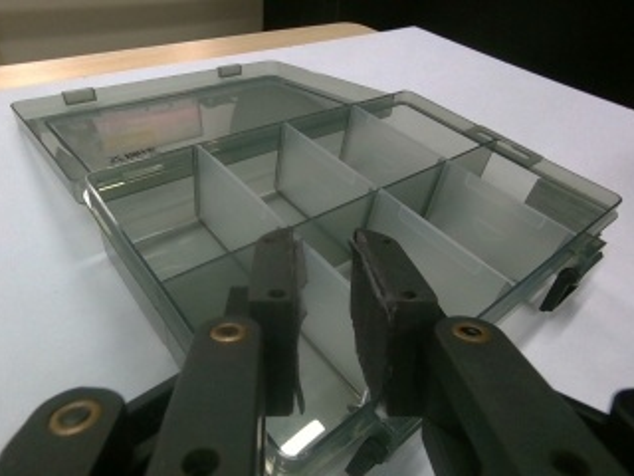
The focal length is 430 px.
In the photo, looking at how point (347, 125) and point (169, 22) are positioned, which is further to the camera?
point (169, 22)

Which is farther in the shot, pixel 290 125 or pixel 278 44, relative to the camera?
pixel 278 44

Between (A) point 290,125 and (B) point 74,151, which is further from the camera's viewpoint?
(B) point 74,151

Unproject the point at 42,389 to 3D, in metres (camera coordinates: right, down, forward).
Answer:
(-0.091, 0.050, 0.134)

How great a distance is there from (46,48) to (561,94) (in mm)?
1395

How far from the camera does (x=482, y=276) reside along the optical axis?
155mm

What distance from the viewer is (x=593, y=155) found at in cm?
33.3

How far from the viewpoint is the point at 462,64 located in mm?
460

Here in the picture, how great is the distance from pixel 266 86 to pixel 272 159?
0.136 m

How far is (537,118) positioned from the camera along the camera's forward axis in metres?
0.374

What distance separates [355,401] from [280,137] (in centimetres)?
12.7

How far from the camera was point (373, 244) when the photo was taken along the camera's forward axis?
3.19 inches

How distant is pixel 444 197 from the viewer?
21.4 cm

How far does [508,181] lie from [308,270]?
0.475ft

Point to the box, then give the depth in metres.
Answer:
(228, 193), 0.174 metres

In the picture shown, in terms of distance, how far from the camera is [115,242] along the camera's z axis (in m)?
0.142

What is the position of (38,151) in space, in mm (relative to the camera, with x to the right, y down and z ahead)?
(-157, -49, 229)

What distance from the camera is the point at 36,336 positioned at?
148 millimetres
